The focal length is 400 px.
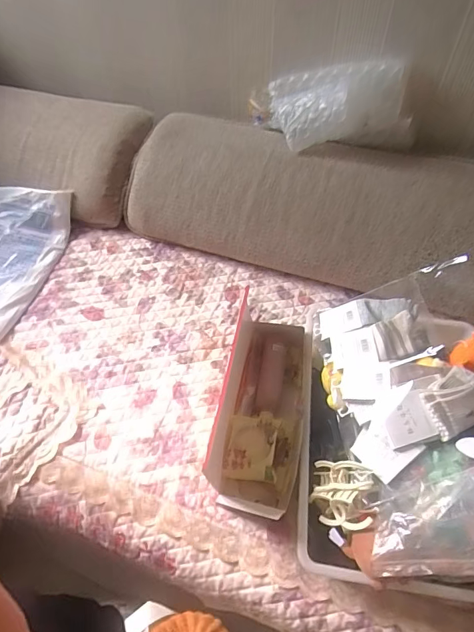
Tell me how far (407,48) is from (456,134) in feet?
0.774

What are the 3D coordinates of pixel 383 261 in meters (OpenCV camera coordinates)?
(0.344, -0.129, 0.946)

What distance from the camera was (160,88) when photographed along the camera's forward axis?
5.421 ft

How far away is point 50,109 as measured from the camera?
117.9 cm

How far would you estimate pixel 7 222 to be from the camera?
1174 mm

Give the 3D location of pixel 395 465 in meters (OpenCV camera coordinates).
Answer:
(0.249, 0.235, 0.633)

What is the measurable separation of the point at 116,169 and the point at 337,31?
2.301ft

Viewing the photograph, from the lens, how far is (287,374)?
0.871 meters

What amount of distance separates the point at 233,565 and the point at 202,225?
30.50 inches

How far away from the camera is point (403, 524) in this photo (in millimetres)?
565

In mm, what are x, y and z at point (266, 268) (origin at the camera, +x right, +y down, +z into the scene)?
(79, -128, 1079)

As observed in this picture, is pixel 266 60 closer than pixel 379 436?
No

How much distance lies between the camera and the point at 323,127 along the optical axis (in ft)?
3.098

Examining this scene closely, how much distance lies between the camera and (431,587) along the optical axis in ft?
1.989

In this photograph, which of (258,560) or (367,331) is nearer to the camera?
(258,560)

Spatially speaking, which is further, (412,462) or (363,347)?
(363,347)

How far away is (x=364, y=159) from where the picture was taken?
3.249ft

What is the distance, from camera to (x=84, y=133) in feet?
3.759

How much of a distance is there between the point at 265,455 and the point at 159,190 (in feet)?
2.461

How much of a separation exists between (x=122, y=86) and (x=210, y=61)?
0.452m

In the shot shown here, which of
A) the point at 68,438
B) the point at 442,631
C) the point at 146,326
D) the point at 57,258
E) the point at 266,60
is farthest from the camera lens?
the point at 266,60

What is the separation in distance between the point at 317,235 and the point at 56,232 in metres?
0.751

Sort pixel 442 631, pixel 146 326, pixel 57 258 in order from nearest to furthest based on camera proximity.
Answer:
1. pixel 442 631
2. pixel 146 326
3. pixel 57 258
